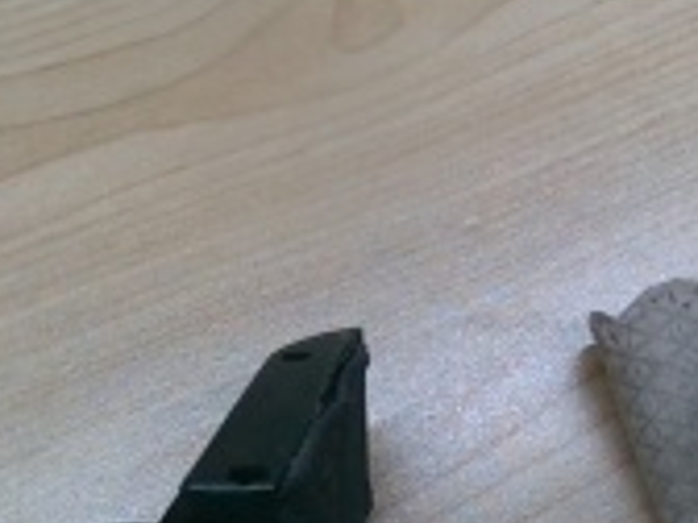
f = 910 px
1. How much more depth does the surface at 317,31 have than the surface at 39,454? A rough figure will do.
by 30 mm
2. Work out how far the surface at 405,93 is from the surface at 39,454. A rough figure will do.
Somewhere around 71 mm.
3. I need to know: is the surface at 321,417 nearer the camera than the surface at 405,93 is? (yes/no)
Yes
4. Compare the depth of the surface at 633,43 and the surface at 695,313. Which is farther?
the surface at 633,43
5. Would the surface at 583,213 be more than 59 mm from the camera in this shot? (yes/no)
Yes
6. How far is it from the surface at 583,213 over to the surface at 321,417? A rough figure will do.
It's about 60 mm.
